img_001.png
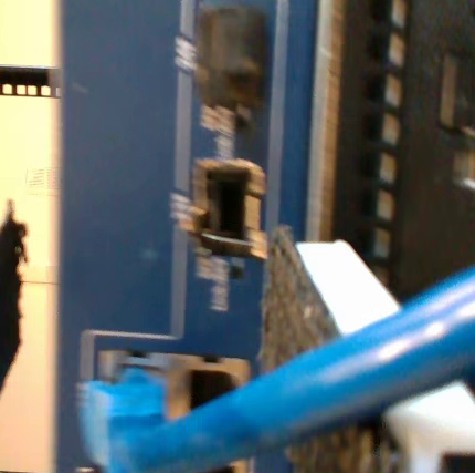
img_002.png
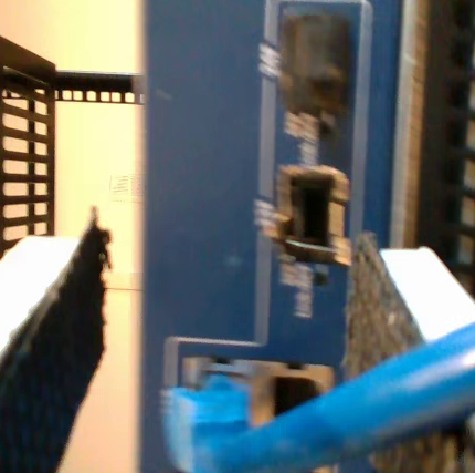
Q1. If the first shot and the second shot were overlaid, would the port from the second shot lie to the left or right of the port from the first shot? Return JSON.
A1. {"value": "right"}

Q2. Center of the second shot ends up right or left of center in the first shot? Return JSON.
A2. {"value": "left"}

